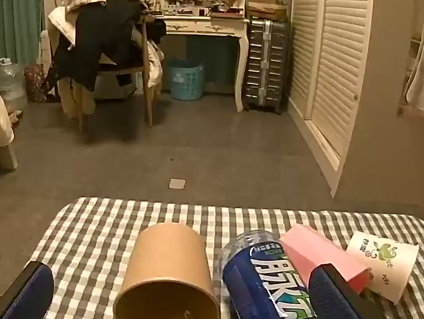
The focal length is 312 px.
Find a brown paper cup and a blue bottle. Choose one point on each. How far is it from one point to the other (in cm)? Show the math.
Brown paper cup: at (167, 275), depth ≈ 21.8 cm
Blue bottle: at (267, 295), depth ≈ 22.5 cm
Offset across the image ≈ 8.2 cm
Depth offset = 22.5 - 21.8 = 0.7 cm
Total distance = √(offset across the image² + depth offset²) = √(8.2² + 0.7²) = 8.2 cm
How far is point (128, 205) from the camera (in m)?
0.43
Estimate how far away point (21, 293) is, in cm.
8.2
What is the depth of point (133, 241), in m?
0.36
